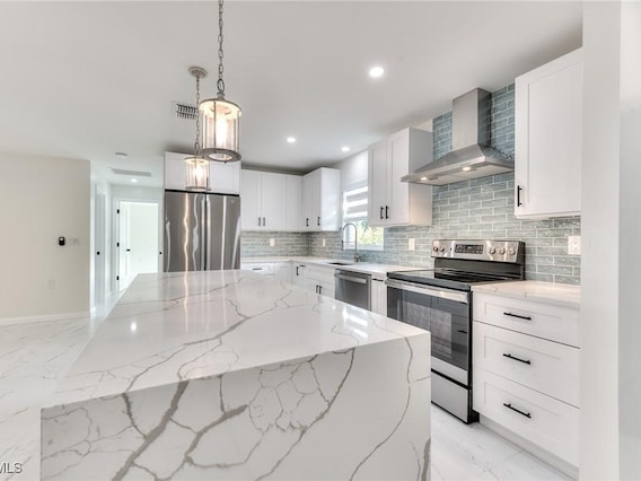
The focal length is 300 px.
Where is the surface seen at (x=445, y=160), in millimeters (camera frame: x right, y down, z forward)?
(1003, -645, 2506)

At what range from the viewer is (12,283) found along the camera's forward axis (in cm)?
409

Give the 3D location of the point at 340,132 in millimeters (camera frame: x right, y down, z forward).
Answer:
(211, -1197, 3372)

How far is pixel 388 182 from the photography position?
323 centimetres

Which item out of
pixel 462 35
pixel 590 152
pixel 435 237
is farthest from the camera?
pixel 435 237

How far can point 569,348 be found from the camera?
1607mm

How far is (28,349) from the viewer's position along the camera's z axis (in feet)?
10.3

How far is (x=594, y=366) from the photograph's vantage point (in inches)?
54.5

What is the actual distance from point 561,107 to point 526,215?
0.67 meters

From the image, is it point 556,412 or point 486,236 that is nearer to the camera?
point 556,412

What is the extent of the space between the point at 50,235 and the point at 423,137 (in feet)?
17.3

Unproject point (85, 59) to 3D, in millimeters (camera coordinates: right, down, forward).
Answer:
(-1576, -1212, 1938)

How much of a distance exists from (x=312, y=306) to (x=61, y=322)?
488 cm

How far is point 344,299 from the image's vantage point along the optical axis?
10.8ft

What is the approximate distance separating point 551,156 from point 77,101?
3.65 m

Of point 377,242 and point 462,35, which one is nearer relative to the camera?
point 462,35

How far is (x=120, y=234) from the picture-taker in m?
6.69

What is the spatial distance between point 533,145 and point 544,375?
4.63ft

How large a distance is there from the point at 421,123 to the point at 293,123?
1.31 m

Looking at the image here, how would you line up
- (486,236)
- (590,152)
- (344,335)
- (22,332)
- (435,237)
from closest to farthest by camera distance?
(344,335), (590,152), (486,236), (435,237), (22,332)

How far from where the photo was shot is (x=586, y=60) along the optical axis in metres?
1.45

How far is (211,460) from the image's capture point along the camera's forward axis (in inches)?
22.9

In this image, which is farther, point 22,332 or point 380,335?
point 22,332
